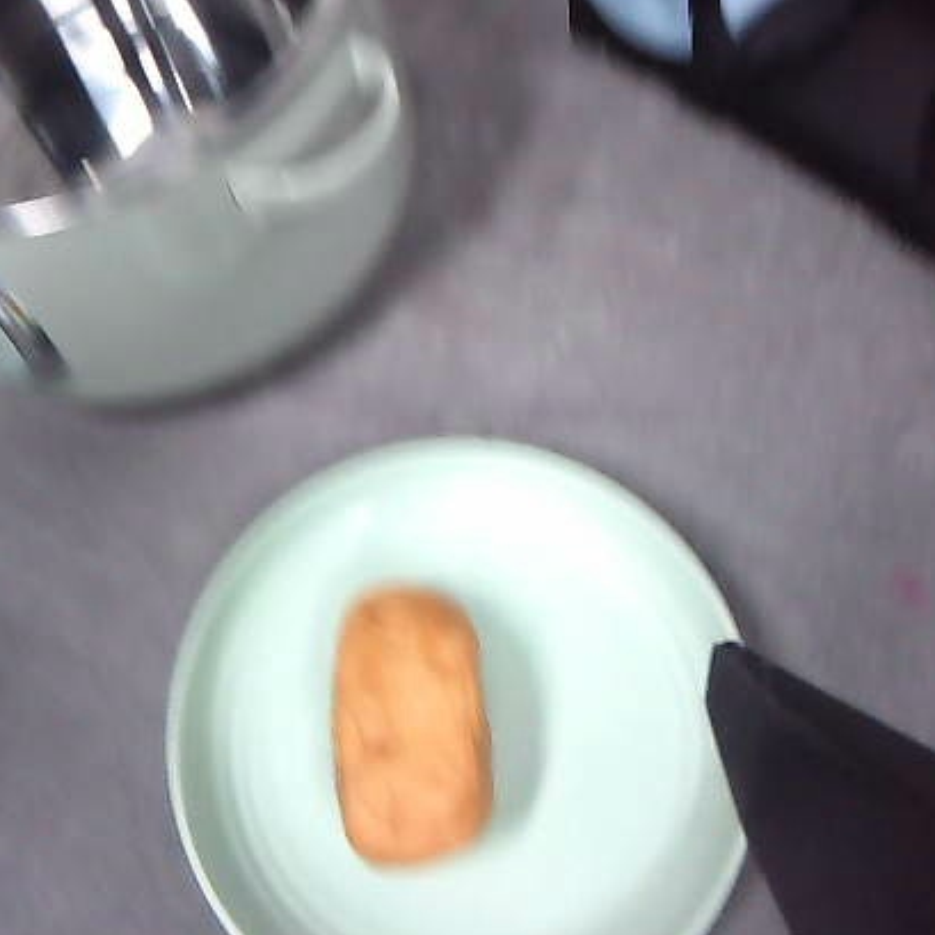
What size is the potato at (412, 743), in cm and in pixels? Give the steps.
True size ≈ 8.6 cm
Edge pixels: (404, 587), (418, 861)
Size in the image = sqrt((418 - 404)^2 + (861 - 587)^2) = 274 px
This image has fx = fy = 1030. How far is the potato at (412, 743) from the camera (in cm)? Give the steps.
Depth = focal length * true size / size in the image = 1030 * 8.6 / 274 = 32.3 cm
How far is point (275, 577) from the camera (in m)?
0.40
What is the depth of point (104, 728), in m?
0.40
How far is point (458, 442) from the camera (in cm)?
42.9
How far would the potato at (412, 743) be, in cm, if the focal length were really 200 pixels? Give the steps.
Depth = focal length * true size / size in the image = 200 * 8.6 / 274 = 6.3 cm
